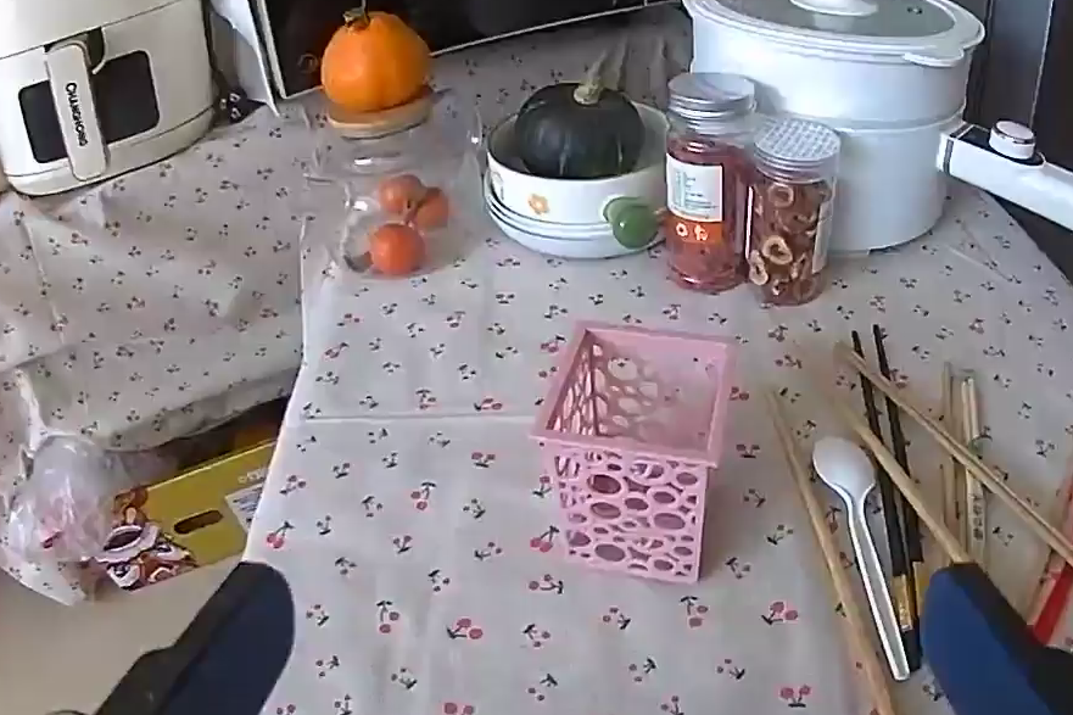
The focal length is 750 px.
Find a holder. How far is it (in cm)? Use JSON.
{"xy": [638, 464], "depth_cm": 30.1}
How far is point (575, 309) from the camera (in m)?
0.52
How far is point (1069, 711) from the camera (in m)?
0.07
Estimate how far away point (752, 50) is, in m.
0.47
